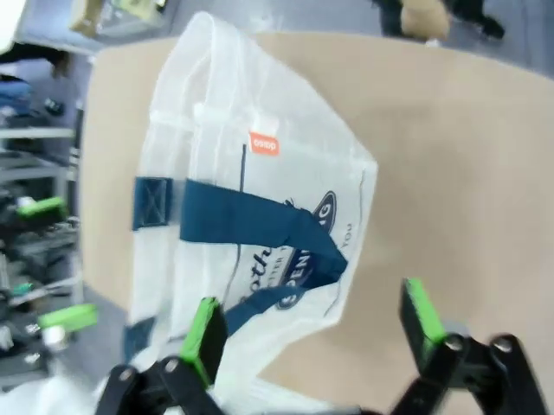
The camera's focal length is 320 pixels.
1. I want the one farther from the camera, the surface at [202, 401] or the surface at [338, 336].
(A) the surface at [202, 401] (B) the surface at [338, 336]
(B)
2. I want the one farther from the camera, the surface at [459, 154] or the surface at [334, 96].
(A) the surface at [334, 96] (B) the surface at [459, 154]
(A)
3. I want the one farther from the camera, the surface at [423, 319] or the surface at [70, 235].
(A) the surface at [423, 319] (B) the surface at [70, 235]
(B)
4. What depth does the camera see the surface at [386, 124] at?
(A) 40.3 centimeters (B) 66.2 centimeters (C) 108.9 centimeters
(A)
